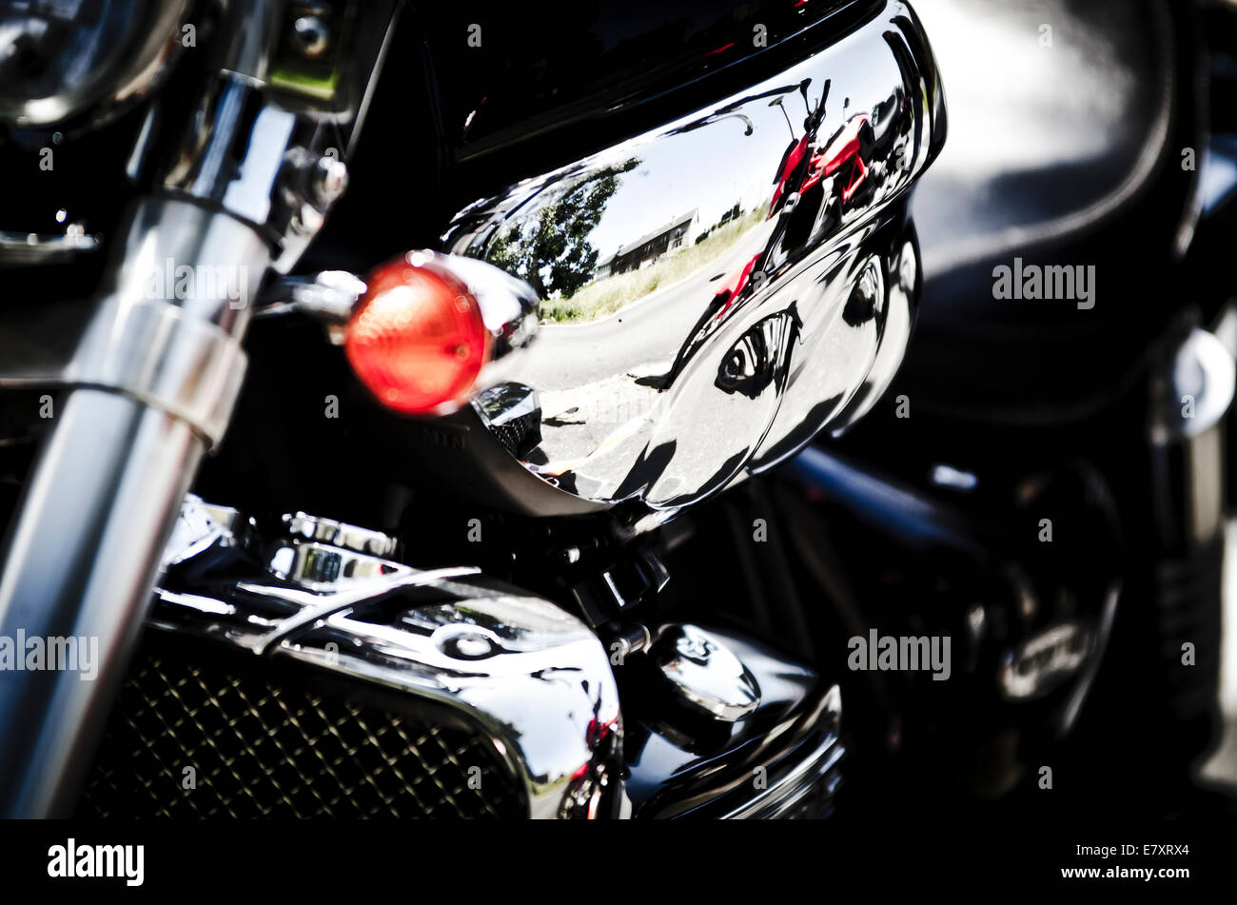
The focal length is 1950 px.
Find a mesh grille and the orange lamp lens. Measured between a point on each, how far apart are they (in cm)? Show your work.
Mesh grille: at (283, 755), depth: about 83.3 cm
Orange lamp lens: at (417, 339), depth: about 74.5 cm
Offset across the image: about 18.5 cm
Depth offset = 83.3 - 74.5 = 8.8 cm
Straight-line distance = sqrt(offset across the image^2 + depth offset^2) = sqrt(18.5^2 + 8.8^2) = 20.5 cm
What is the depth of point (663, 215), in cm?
83.4
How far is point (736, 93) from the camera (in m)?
0.865
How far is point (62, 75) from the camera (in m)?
0.694
